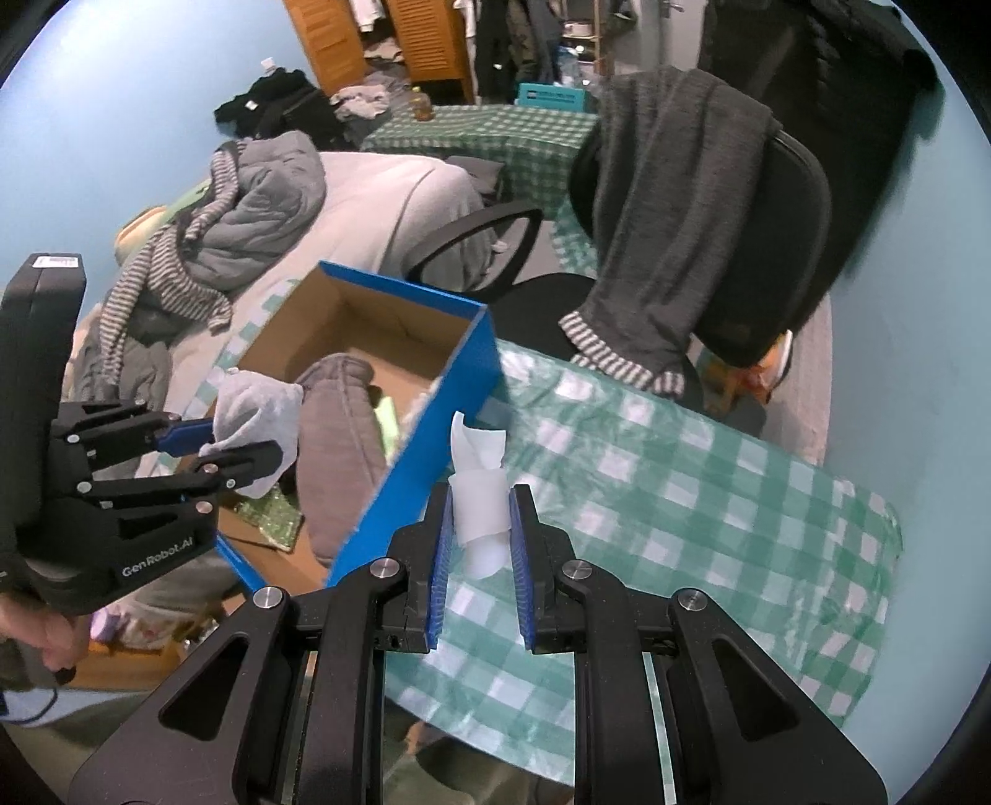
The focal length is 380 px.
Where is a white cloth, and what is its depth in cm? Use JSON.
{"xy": [477, 495], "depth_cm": 11.5}
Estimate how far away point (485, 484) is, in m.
0.116
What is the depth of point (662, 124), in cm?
39.3
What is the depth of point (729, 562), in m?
0.281
